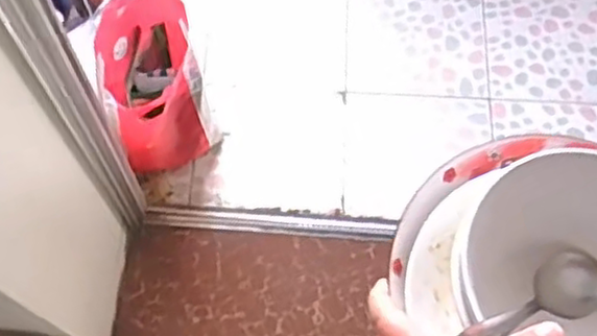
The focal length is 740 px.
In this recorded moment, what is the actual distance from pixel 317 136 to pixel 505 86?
427mm

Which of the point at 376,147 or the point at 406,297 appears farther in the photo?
the point at 376,147

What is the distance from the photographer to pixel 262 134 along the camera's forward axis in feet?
5.242

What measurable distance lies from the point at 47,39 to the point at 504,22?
1.170 metres

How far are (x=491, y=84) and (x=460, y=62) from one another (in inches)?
3.26

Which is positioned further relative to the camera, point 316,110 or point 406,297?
point 316,110

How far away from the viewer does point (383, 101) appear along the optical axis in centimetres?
159.9

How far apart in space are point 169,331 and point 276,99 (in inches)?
21.98

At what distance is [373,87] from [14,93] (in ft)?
3.077

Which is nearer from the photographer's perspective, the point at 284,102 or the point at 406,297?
the point at 406,297

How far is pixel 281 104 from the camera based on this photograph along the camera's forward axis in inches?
64.05

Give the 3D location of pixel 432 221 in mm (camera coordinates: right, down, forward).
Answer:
(85, 34, 475)

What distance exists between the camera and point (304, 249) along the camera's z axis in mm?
1398

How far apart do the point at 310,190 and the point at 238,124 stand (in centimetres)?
22.4

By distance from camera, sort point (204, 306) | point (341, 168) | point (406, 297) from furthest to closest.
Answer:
point (341, 168) → point (204, 306) → point (406, 297)

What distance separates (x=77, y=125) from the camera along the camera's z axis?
0.970 m

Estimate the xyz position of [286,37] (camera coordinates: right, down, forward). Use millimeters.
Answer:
(-28, -300, 1690)

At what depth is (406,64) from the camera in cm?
164.9

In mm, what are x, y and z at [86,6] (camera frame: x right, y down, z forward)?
(-456, -346, 1573)

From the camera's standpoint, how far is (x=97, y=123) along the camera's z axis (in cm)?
102.4

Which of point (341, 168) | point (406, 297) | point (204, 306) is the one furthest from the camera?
point (341, 168)

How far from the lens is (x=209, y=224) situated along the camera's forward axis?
141.4cm

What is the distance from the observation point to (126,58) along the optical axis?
1254 mm
